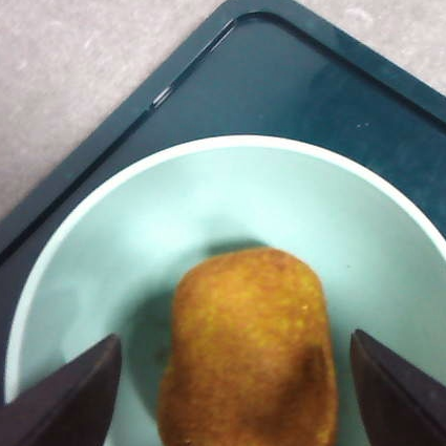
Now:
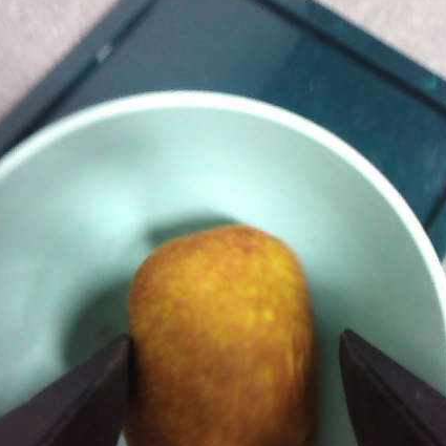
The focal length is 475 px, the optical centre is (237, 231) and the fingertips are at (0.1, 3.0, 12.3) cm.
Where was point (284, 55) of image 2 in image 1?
[333, 95]
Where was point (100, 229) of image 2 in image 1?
[153, 246]
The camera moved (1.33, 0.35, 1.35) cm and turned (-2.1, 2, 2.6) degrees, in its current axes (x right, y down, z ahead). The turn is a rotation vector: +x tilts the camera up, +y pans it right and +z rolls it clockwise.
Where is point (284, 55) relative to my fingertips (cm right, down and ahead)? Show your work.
Match in image 1: (333, 95)
Lens distortion: small
Without the rotation = (333, 95) rotated by (2.1, -2, -2.6) degrees = (310, 73)
Disparity in x = 310 − 284 = 26 px
Pixels from centre = 310 − 237 = 73 px
Depth = (focal length × move right − pixels from centre × move ahead) ÷ disparity = (475 × 1.33 − 73 × 1.35) ÷ 26 = (631.75 − 98.55) ÷ 26 = 533.2 ÷ 26 = 20.5 cm
Right of the camera = (x − centre x) × depth ÷ focal length = (284 − 237) × 20.5 ÷ 475 = 2.0 cm
Down from the camera = (y − centre y) × depth ÷ focal length = (55 − 231) × 20.5 ÷ 475 = -7.6 cm
Offset = (right, down, depth) − fingertips = (2.0, -7.6, 20.5) − (0.1, 3.0, 12.3) = (1.9, -10.6, 8.2) cm
Between the fingers? no
